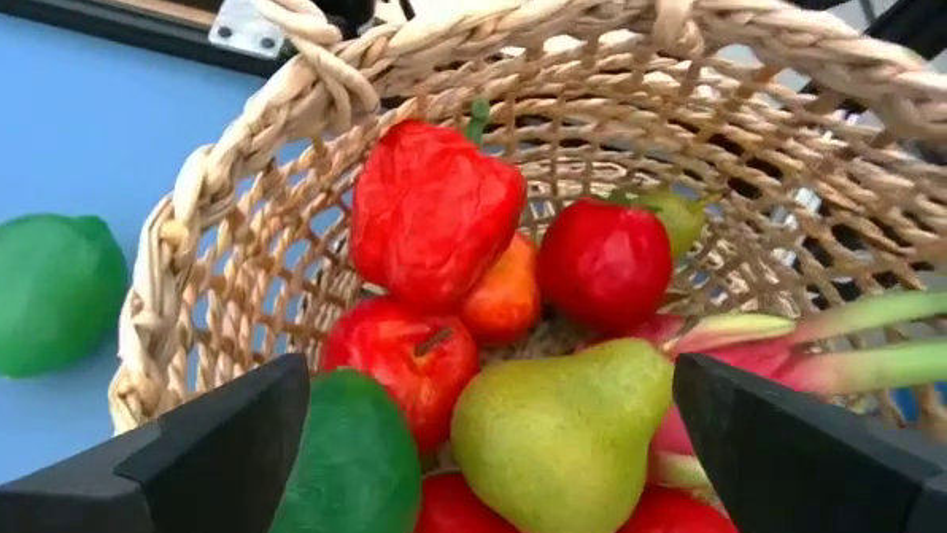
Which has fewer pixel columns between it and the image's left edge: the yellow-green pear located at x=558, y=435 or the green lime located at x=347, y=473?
The green lime
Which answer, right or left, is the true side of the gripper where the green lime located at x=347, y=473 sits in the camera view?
Left
